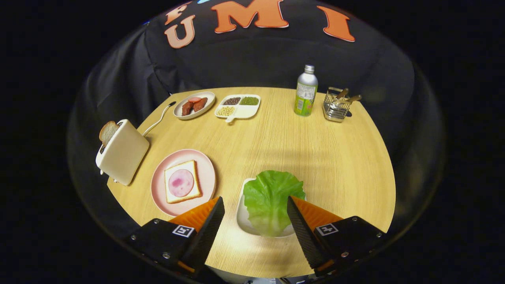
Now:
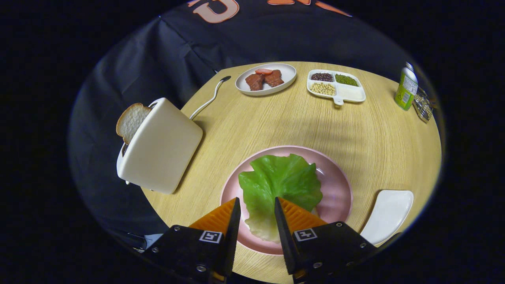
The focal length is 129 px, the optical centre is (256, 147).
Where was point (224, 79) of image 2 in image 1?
[171, 104]
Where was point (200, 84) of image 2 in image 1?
[155, 106]
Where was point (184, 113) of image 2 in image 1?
[139, 131]
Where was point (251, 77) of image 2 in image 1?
[185, 104]
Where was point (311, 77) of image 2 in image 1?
[223, 102]
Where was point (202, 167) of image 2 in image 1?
[147, 167]
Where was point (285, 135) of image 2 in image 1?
[191, 145]
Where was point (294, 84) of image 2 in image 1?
[211, 109]
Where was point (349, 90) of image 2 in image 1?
[245, 110]
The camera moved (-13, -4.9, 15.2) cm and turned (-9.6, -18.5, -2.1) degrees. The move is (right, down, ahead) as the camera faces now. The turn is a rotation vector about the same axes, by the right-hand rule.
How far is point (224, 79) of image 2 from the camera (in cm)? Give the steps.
Same point in image 1: (171, 104)
Lens distortion: too large to triangulate
Estimated depth ≈ 49.3 cm
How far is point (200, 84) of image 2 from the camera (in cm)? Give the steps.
Same point in image 1: (155, 106)
Lens distortion: too large to triangulate
Estimated depth ≈ 80.8 cm
